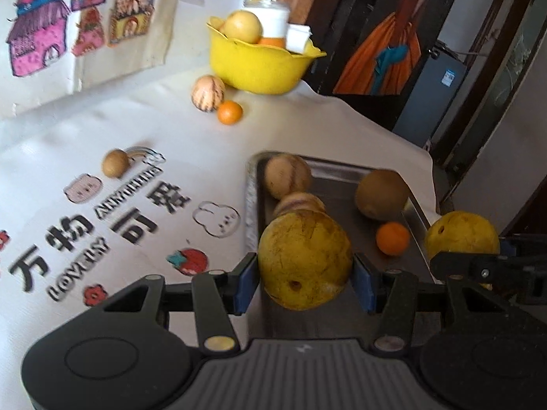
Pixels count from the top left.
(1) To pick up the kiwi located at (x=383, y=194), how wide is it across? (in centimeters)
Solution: 5.3 cm
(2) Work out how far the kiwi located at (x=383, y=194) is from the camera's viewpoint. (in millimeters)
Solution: 287 mm
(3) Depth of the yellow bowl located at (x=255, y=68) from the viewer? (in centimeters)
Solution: 41.2 cm
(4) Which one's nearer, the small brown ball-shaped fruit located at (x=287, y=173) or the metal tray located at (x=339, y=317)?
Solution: The metal tray
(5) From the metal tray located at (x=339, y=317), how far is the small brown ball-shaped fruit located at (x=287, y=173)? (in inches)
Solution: 5.5 in
